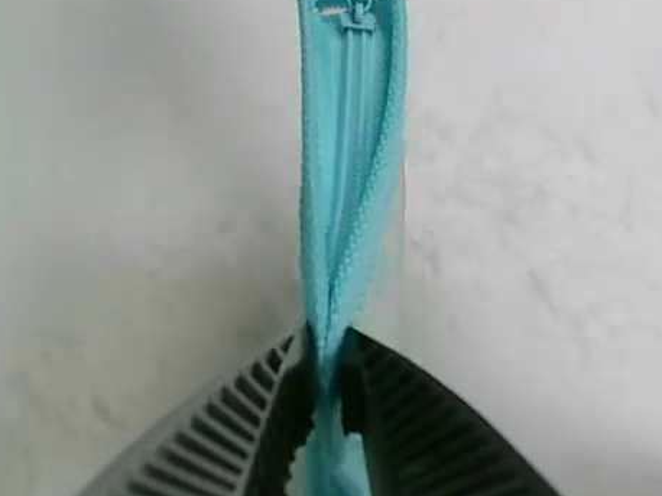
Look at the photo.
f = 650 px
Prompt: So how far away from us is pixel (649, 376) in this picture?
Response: Pixel (649, 376) sits about 13.0 inches away.

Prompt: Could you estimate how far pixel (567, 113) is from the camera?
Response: I'd estimate 15.7 inches.

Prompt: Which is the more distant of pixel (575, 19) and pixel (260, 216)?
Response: Pixel (575, 19) is farther.

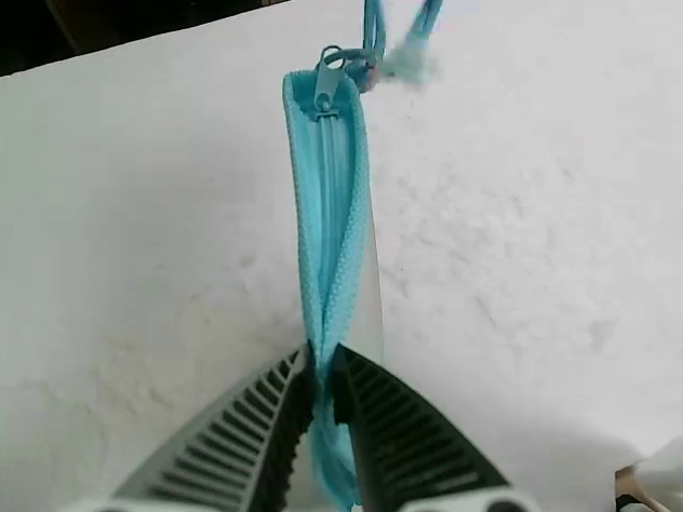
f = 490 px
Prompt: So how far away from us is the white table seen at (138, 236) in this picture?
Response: The white table seen at (138, 236) sits about 15.0 inches away.

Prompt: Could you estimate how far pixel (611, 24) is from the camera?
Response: I'd estimate 19.2 inches.

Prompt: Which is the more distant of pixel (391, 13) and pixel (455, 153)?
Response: Pixel (391, 13) is farther.

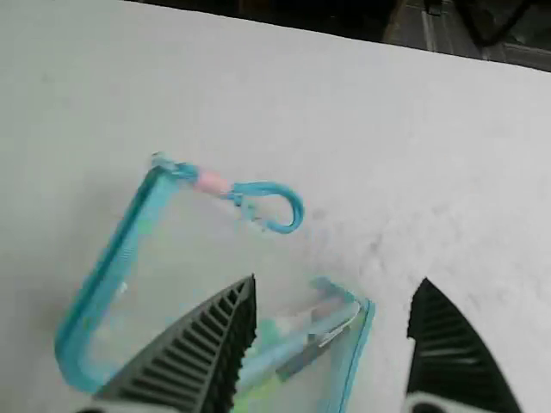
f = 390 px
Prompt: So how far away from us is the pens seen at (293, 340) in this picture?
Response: The pens seen at (293, 340) sits about 12.5 inches away.

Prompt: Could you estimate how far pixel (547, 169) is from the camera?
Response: I'd estimate 17.1 inches.

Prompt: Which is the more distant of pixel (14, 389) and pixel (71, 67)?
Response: Pixel (71, 67) is farther.

